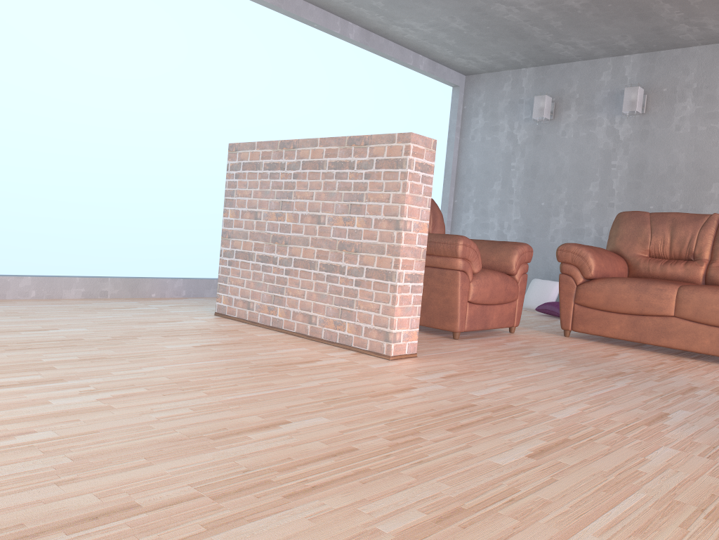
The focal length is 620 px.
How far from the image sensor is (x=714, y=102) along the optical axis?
5291 millimetres

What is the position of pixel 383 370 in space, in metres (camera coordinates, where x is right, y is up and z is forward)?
(0.10, -0.43, 2.65)

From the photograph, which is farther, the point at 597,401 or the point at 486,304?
the point at 486,304

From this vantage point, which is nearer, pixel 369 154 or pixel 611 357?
pixel 369 154

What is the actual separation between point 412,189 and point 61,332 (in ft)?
5.73

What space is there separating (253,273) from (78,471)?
2.31 metres

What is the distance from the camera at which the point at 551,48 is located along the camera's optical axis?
19.0 feet

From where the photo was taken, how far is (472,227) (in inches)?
271

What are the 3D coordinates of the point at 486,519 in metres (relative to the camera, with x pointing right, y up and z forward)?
(0.26, -0.51, 1.28)

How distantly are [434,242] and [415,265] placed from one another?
78 centimetres

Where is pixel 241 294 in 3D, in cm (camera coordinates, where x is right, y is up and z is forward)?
(-70, -14, 368)

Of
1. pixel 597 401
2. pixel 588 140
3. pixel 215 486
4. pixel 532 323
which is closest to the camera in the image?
pixel 215 486

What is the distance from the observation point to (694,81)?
540 centimetres

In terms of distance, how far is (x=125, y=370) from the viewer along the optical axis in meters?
2.25

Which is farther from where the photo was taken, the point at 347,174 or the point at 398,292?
the point at 347,174

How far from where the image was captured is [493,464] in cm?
162

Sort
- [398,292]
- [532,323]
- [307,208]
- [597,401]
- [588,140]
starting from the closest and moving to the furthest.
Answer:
[597,401]
[398,292]
[307,208]
[532,323]
[588,140]

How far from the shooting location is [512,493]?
1.43 metres

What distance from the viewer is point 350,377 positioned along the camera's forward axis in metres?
2.48

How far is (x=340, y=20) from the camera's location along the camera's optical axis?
5.48 m

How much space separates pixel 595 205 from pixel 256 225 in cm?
372

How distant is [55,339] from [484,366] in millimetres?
1936

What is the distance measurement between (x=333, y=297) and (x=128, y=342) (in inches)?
39.1
